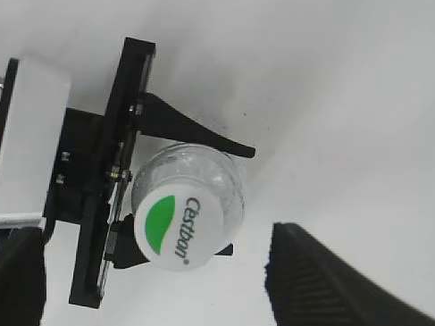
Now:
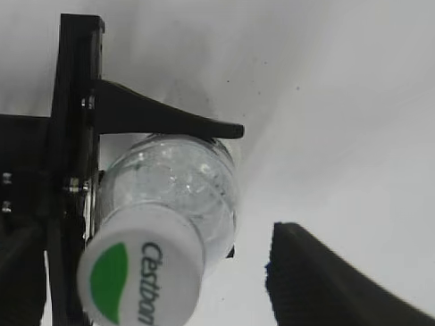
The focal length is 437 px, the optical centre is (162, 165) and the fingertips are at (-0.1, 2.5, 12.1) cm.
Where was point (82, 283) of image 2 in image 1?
[140, 221]
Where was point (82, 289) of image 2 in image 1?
[139, 225]
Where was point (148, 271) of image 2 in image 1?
[188, 218]
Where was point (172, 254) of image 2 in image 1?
[207, 208]
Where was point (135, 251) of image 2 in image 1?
[181, 202]
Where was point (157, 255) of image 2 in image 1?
[196, 207]
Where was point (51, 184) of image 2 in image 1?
[99, 167]
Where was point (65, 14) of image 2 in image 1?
[129, 38]
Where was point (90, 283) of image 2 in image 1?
[145, 221]
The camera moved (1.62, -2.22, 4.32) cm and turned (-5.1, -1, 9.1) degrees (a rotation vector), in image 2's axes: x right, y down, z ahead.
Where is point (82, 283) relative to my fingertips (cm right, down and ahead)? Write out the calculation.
In image 1: (140, 221)
Lens distortion: small
Corrected for the turn = (140, 221) rotated by (5.1, 1, -9.1) degrees = (154, 184)
Shift in y = 184 - 283 = -99 px
Pixels from centre = 184 - 165 = 19 px
Depth = (focal length * move down - pixels from centre * move ahead) / shift = (437 * (-2.22) - 19 * 4.32) / (-99) = (-970.14 - 82.08) / (-99) = -1052.22 / (-99) = 10.6 cm
Right of the camera = (x - centre x) * depth / focal length = (82 - 162) * 10.6 / 437 = -1.9 cm
Down from the camera = (y - centre y) * depth / focal length = (283 - 165) * 10.6 / 437 = 2.9 cm
From the fingertips = (right, down, depth) - fingertips = (-1.9, 2.9, 10.6) - (-0.1, 2.5, 12.1) = (-1.8, 0.4, -1.5) cm
Between the fingers? yes
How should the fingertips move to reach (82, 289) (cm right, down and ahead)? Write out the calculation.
In image 1: (139, 225)
Lens distortion: small
Corrected for the turn = (139, 225) rotated by (5.1, 1, -9.1) degrees = (153, 188)
Shift in y = 188 - 289 = -101 px
Pixels from centre = 188 - 165 = 23 px
Depth = (focal length * move down - pixels from centre * move ahead) / shift = (437 * (-2.22) - 23 * 4.32) / (-101) = (-970.14 - 99.36) / (-101) = -1069.5 / (-101) = 10.6 cm
Right of the camera = (x - centre x) * depth / focal length = (82 - 162) * 10.6 / 437 = -1.9 cm
Down from the camera = (y - centre y) * depth / focal length = (289 - 165) * 10.6 / 437 = 3.0 cm
From the fingertips = (right, down, depth) - fingertips = (-1.9, 3.0, 10.6) - (-0.1, 2.5, 12.1) = (-1.8, 0.5, -1.5) cm
Between the fingers? yes
